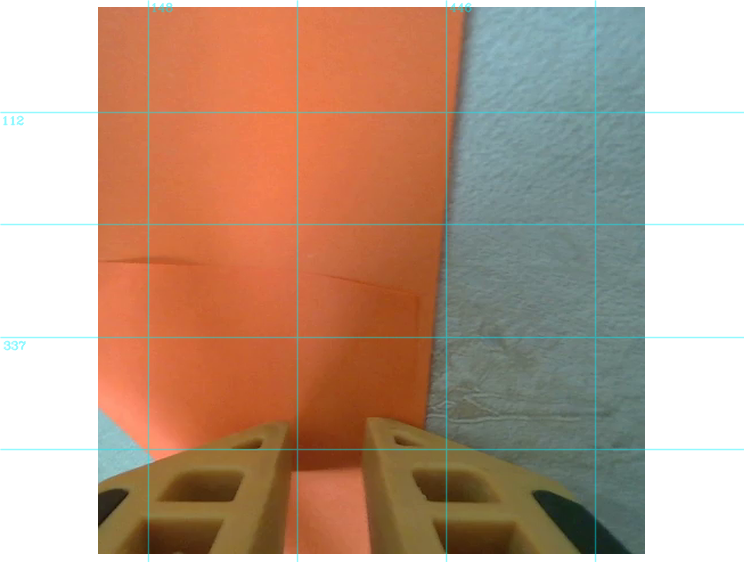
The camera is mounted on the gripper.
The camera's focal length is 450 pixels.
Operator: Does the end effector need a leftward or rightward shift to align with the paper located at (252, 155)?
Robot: left
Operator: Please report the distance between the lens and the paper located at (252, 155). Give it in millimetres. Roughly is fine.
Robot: 91 millimetres
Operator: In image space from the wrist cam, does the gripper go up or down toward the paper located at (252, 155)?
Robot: up
